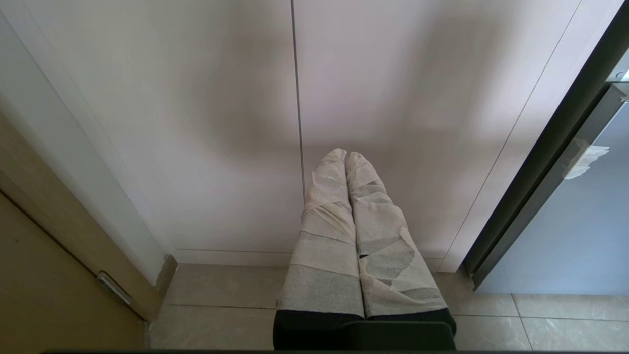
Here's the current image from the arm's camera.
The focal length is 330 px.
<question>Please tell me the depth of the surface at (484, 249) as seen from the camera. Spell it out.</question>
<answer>Forty-one inches.</answer>
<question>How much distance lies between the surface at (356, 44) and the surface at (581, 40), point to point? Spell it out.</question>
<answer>Fifteen inches.</answer>
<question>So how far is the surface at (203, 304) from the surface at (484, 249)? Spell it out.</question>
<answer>Thirty-seven inches.</answer>
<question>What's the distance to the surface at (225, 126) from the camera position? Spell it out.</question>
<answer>Twenty-nine inches.</answer>
